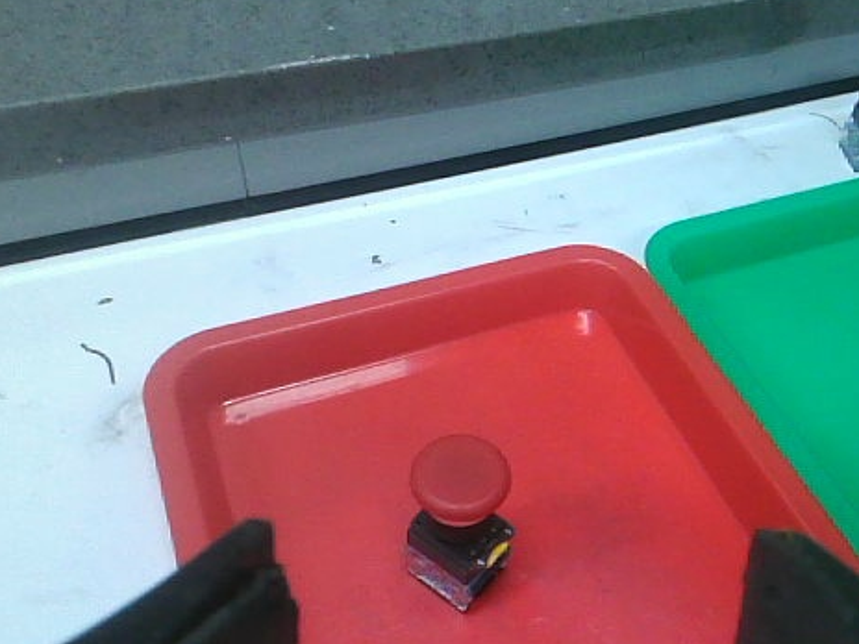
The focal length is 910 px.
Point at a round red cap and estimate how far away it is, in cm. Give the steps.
Position in the image: (460, 478)
Endpoints: (426, 511), (493, 444)
Span in the image = √((493 - 426)² + (511 - 444)²) = 95 px
Real span ≈ 3.7 cm
Distance = focal length × real span / span in the image = 910 × 3.7 / 95 = 35.4 cm
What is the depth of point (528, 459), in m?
0.441
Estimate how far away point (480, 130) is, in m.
0.570
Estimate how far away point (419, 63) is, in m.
0.511
